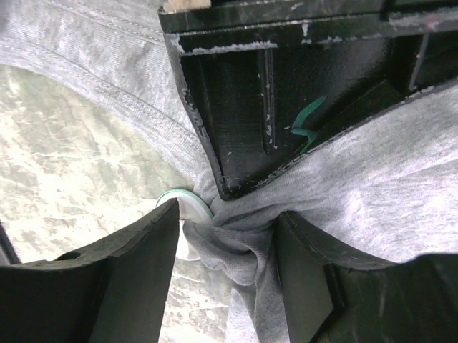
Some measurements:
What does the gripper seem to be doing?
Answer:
It seems to be pinching and handling a piece of grey cloth.
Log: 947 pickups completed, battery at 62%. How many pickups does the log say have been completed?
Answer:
The log says 947 pickups have been completed.
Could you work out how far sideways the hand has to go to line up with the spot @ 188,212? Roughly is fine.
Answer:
Left: 20 millimetres
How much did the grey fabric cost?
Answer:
The photo doesn't show a price, so I can't tell what it cost.
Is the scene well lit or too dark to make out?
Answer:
Well lit
